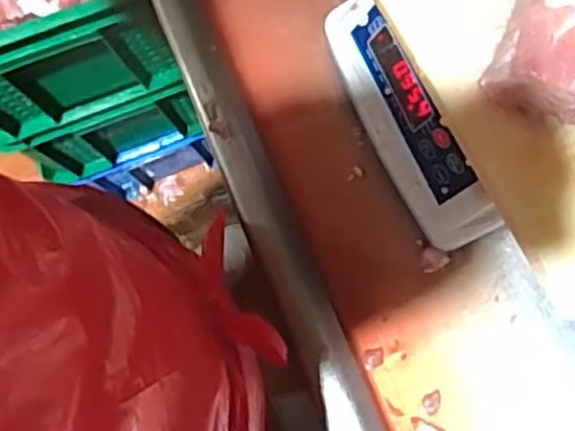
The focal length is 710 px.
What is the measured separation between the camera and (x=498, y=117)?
44.4cm

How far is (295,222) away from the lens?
645 millimetres

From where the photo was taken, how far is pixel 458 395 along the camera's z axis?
0.59 metres

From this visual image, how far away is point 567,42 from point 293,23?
31.4 centimetres

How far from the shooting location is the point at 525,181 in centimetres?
43.6

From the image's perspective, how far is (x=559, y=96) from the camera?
0.40 meters

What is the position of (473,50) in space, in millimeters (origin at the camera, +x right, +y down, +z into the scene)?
(124, -109, 452)

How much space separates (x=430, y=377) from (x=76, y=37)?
0.53 meters

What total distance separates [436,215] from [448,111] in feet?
0.41

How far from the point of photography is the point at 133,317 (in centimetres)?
32.4

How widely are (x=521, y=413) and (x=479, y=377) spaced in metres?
0.04

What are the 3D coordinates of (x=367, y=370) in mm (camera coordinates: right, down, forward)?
(68, 125, 606)

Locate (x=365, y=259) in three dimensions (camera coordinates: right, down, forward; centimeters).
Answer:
(6.9, 3.6, 62.2)

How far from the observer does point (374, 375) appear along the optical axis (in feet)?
1.98

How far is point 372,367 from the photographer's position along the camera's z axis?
604 mm

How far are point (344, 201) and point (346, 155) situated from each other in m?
0.04

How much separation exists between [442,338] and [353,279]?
0.09 metres

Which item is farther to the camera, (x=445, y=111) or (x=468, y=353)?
(x=468, y=353)

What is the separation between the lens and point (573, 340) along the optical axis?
1.932ft
